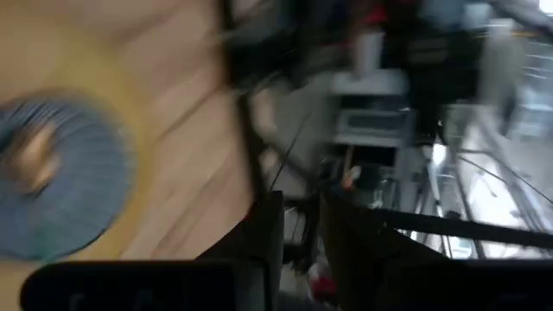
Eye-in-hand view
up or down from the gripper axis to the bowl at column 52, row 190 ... down
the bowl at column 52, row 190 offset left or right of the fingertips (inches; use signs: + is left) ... 7.5
